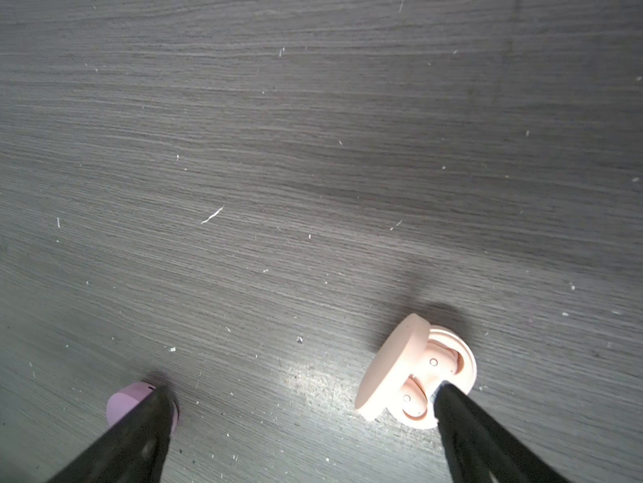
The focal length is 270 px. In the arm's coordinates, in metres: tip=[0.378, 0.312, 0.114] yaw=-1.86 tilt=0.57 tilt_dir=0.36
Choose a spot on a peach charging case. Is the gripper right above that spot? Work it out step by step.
Peach charging case: at (443, 359)
Where the gripper would land: (357, 319)
Gap right in the picture ≈ 0.051 m
Gap up in the picture ≈ -0.010 m
Picture right, in the arm's axes = (cos(yaw), sin(yaw)) = (cos(-1.86), sin(-1.86)) = (-0.285, -0.958)
Picture up, in the arm's axes = (-sin(yaw), cos(yaw)) = (0.958, -0.285)
Move = gap right × picture right + gap up × picture up = 0.051 × (-0.285, -0.958) + (-0.010) × (0.958, -0.285) = (-0.024, -0.046) m
Target = tip + move = (0.378, 0.312) + (-0.024, -0.046) = (0.354, 0.266) m
Length of the move = √((-0.024)² + (-0.046)²) = 0.052 m
Lined up (within 0.02 m)? 0.052 ≥ 0.02, so no
